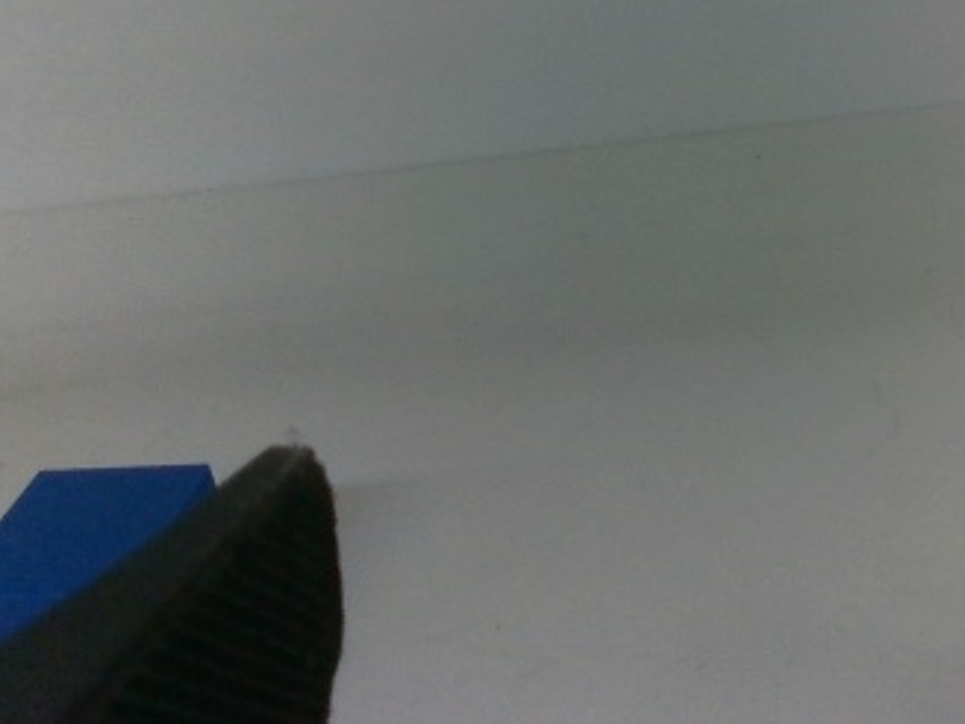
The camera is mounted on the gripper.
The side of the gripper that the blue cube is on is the left.
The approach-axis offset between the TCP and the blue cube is 0.20 m.
